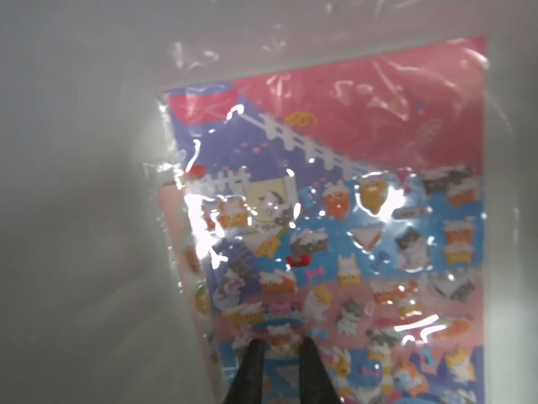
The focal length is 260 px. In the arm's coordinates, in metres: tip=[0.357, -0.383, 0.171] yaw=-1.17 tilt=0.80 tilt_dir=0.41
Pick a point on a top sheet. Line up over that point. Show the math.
Top sheet: at (349, 256)
Spot straight below the gripper: (279, 351)
Offset right in the picture ≈ 0.025 m
Offset up in the picture ≈ 0.031 m
Picture right, in the arm's axes = (cos(yaw), sin(yaw)) = (cos(-1.17), sin(-1.17)) = (0.390, -0.921)
Picture up, in the arm's axes = (-sin(yaw), cos(yaw)) = (0.921, 0.390)
Move = offset right × picture right + offset up × picture up = 0.025 × (0.390, -0.921) + 0.031 × (0.921, 0.390) = (0.038, -0.011) m
New position = tip + move = (0.357, -0.383) + (0.038, -0.011) = (0.395, -0.394) m
Distance to move = √(0.038² + (-0.011)²) = 0.040 m
Lined up to begin with (within 0.02 m)? 0.040 ≥ 0.02, so no
